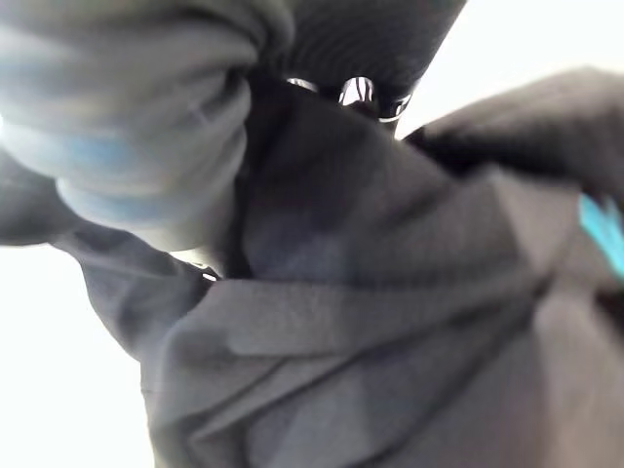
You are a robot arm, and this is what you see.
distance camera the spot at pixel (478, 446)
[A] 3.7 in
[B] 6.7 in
A
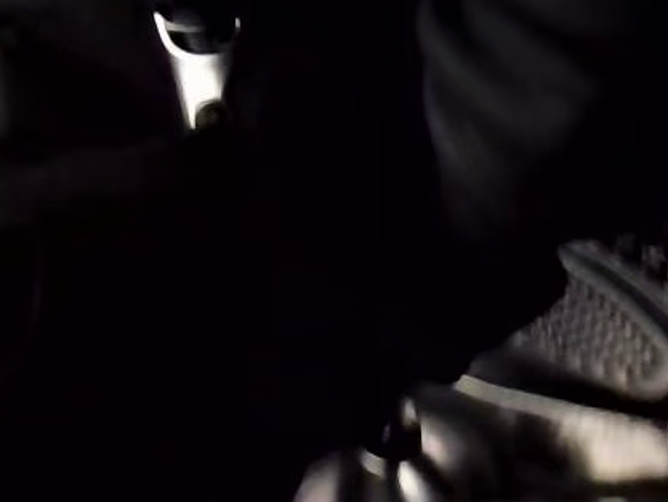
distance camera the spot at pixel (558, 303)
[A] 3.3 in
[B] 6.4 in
A
